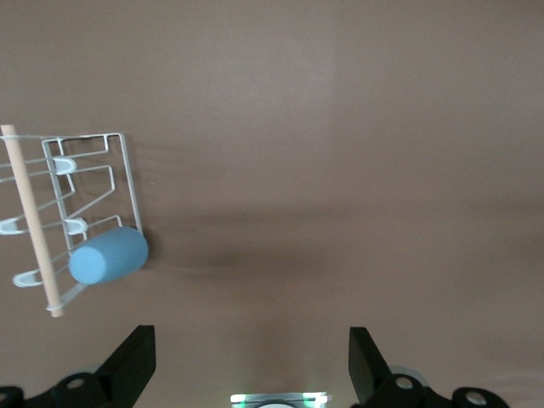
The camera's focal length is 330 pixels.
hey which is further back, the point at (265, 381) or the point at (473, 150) the point at (265, 381)
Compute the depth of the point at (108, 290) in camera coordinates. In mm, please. 621 mm
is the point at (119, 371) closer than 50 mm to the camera no
